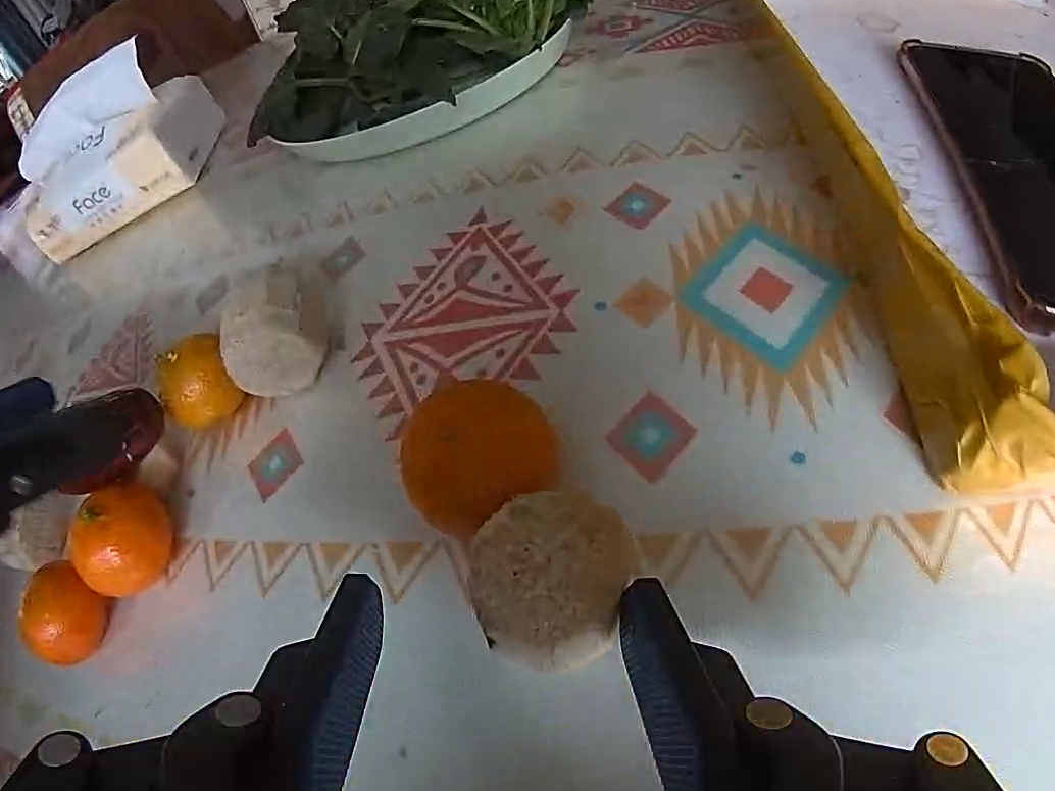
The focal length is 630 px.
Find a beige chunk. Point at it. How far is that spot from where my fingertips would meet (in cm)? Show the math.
Where the fingertips would meet: at (501, 601), depth ≈ 12.9 cm
Beige chunk: at (554, 559), depth ≈ 11.5 cm
Forward = object depth − fingertip depth = 11.5 − 12.9 = -1.4 cm
Right of the fingertips ≈ 1.0 cm
Down from the fingertips ≈ -1.2 cm
Straight-line distance = √(forward² + right² + down²) = √((-1.4)² + 1.0² + (-1.2)²) = 2.1 cm
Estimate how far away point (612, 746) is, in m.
0.116
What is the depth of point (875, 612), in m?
0.111
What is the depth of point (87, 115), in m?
0.312
